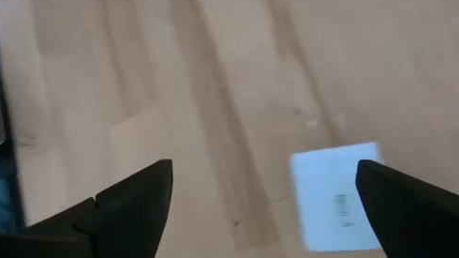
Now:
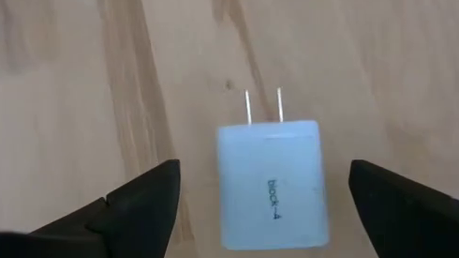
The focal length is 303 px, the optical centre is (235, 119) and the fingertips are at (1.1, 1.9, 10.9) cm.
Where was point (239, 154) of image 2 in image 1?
[311, 176]
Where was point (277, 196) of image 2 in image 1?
[347, 208]
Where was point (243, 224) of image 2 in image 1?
[320, 231]
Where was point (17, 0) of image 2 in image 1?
[123, 60]
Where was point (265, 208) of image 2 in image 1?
[337, 218]
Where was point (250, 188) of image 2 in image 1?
[322, 201]
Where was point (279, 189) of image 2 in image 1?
[348, 202]
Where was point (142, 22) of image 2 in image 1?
[220, 66]
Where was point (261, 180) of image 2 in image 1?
[331, 195]
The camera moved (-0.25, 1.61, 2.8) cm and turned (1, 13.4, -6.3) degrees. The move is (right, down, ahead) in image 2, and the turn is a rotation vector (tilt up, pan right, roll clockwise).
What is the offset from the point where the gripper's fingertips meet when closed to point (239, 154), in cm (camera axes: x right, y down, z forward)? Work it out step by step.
Match in image 1: (311, 176)
Lens distortion: small
With the camera's turn undone = (311, 176) rotated by (-1, -13.4, 6.3) degrees = (232, 184)
Shift in y = 184 - 154 = 30 px
Pixels from centre = 184 - 119 = 65 px
Depth = (focal length * move down - pixels from centre * move ahead) / shift = (303 * 1.61 - 65 * 2.8) / 30 = (487.83 - 182) / 30 = 305.83 / 30 = 10.2 cm
Right of the camera = (x - centre x) * depth / focal length = (239 - 235) * 10.2 / 303 = 0.1 cm
Down from the camera = (y - centre y) * depth / focal length = (154 - 119) * 10.2 / 303 = 1.2 cm
Offset = (right, down, depth) - fingertips = (0.1, 1.2, 10.2) - (1.1, 1.9, 10.9) = (-1.0, -0.7, -0.7) cm
Would closing now pinch that exact spot? yes
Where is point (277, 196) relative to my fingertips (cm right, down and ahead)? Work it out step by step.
Match in image 1: (347, 208)
Lens distortion: small
With the camera's turn undone = (347, 208) rotated by (-1, -13.4, 6.3) degrees = (262, 216)
Shift in y = 216 - 196 = 20 px
Pixels from centre = 216 - 119 = 97 px
Depth = (focal length * move down - pixels from centre * move ahead) / shift = (303 * 1.61 - 97 * 2.8) / 20 = (487.83 - 271.6) / 20 = 216.23 / 20 = 10.8 cm
Right of the camera = (x - centre x) * depth / focal length = (277 - 235) * 10.8 / 303 = 1.5 cm
Down from the camera = (y - centre y) * depth / focal length = (196 - 119) * 10.8 / 303 = 2.7 cm
Offset = (right, down, depth) - fingertips = (1.5, 2.7, 10.8) - (1.1, 1.9, 10.9) = (0.4, 0.8, -0.1) cm
Would closing now pinch that exact spot? yes
